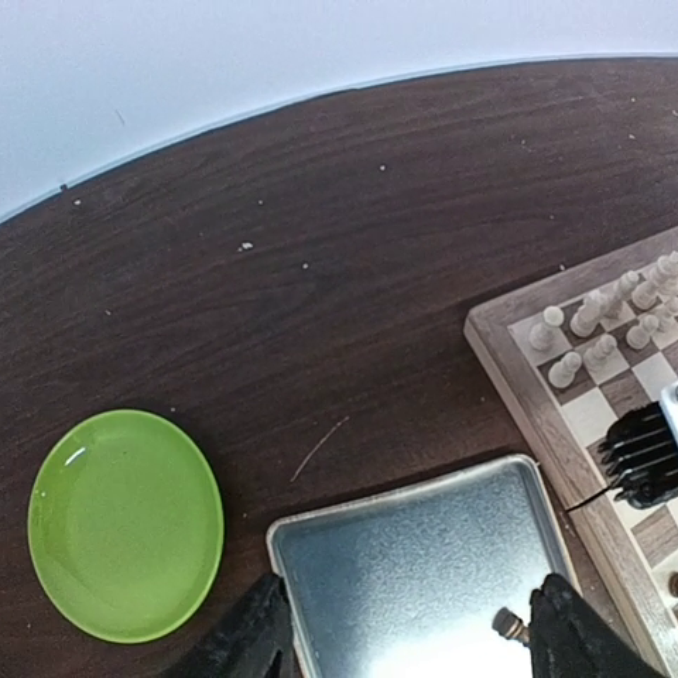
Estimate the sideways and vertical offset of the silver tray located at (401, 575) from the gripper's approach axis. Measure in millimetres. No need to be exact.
5mm left and 140mm down
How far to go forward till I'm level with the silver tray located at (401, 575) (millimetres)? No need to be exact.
about 119mm
